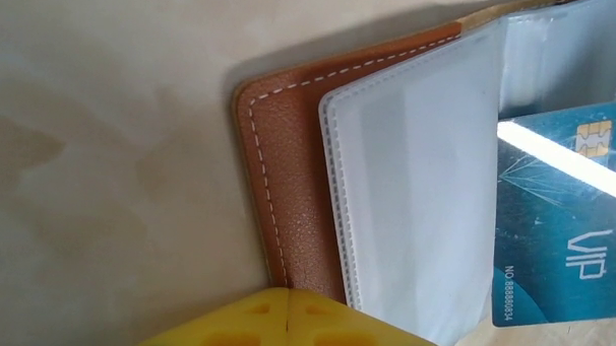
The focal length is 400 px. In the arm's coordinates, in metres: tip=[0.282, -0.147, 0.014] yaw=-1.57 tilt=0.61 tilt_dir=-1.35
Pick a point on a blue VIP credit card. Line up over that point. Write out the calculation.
Blue VIP credit card: at (551, 220)
Going straight down, the gripper lands at: (281, 302)
Offset right in the picture ≈ 0.084 m
Offset up in the picture ≈ 0.007 m
Picture right, in the arm's axes = (cos(yaw), sin(yaw)) = (cos(-1.57), sin(-1.57)) = (0.001, -1.000)
Picture up, in the arm's axes = (-sin(yaw), cos(yaw)) = (1.000, 0.001)
Move = offset right · picture right + offset up · picture up = 0.084 · (0.001, -1.000) + 0.007 · (1.000, 0.001) = (0.007, -0.084) m
New position = tip + move = (0.282, -0.147) + (0.007, -0.084) = (0.289, -0.231) m
Length of the move = √(0.007² + (-0.084)²) = 0.084 m
Lined up to begin with (within 0.02 m)? 0.084 ≥ 0.02, so no
